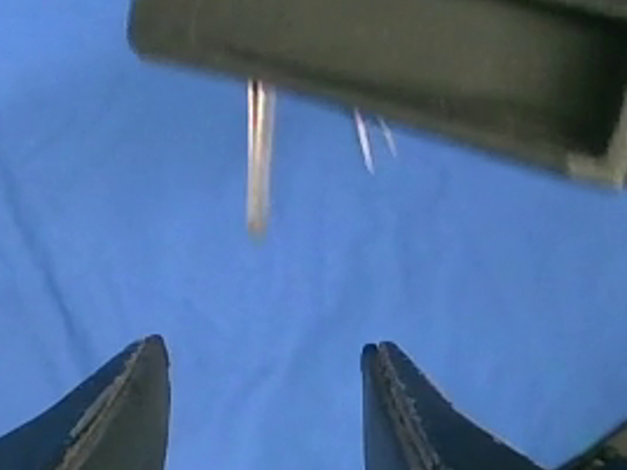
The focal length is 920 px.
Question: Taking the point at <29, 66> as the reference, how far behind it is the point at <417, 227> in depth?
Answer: 120 mm

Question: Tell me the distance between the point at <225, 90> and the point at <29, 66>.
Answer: 100 mm

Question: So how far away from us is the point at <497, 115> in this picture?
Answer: 138 mm

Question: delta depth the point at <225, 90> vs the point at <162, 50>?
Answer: 327 mm

